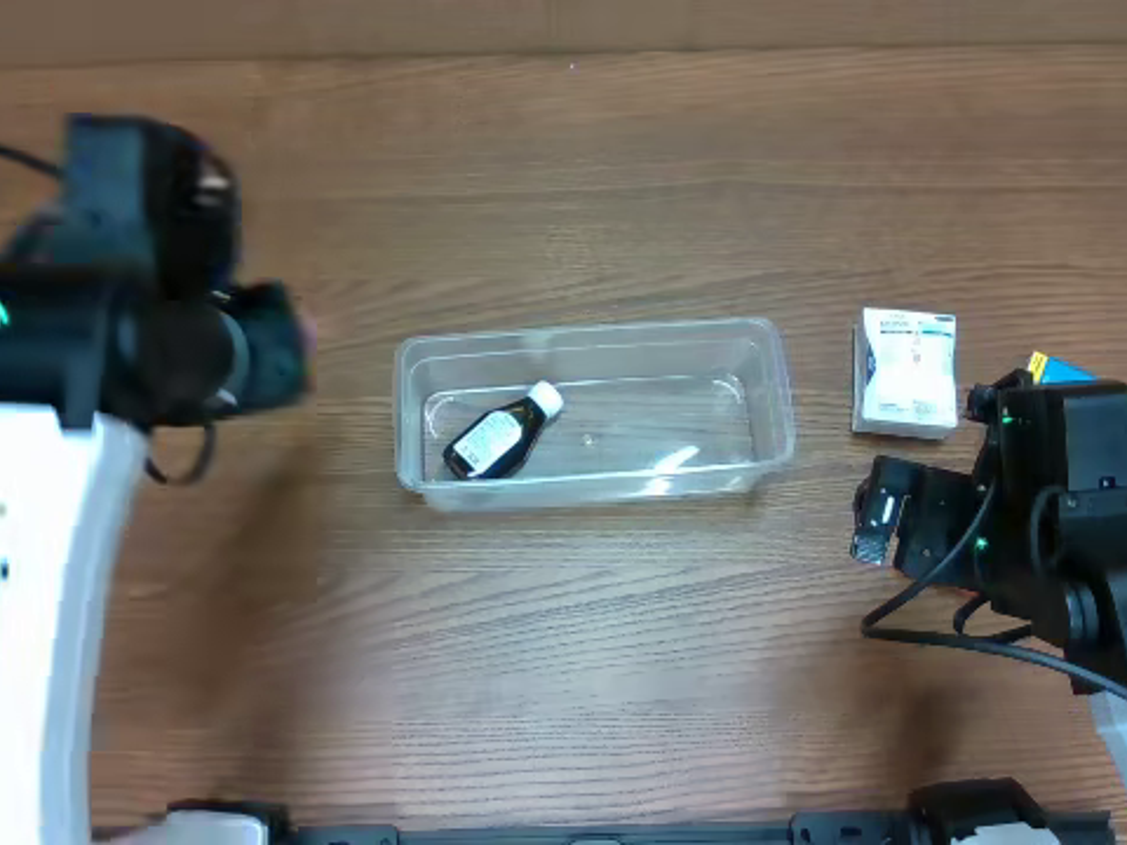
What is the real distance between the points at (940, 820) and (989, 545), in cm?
21.0
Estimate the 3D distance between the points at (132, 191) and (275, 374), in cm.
14.4
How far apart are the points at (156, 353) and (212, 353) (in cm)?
9.9
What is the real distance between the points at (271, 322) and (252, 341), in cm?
1.5
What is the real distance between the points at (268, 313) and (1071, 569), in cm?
42.7
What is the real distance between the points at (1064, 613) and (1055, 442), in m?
0.094
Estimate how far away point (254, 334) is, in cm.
59.8
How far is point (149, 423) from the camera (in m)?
0.601
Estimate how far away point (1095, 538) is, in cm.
51.3
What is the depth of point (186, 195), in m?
0.515
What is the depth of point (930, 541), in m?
0.636
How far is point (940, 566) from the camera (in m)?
0.638
